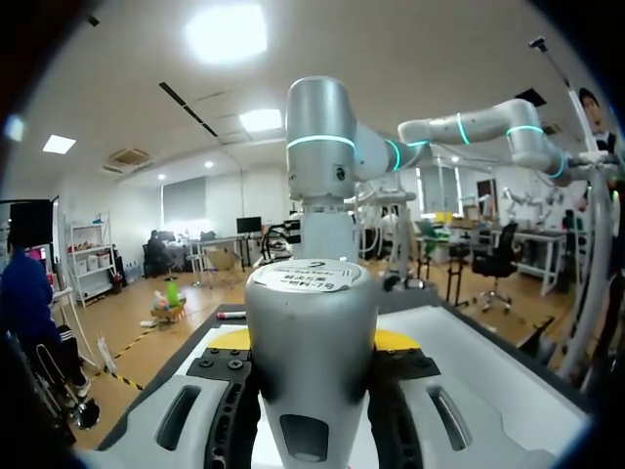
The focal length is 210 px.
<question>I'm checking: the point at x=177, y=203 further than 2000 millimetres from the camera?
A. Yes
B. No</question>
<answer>A</answer>
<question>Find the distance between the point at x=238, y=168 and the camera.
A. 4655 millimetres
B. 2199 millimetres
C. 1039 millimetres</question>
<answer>A</answer>
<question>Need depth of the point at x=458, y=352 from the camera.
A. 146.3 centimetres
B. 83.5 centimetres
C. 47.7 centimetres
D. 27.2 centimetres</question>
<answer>D</answer>
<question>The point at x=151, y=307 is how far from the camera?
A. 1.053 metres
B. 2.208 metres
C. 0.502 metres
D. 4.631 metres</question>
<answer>B</answer>
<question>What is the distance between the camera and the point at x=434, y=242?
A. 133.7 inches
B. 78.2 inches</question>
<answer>B</answer>
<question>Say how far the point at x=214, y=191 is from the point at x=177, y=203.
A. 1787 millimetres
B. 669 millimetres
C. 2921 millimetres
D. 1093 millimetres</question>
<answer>D</answer>
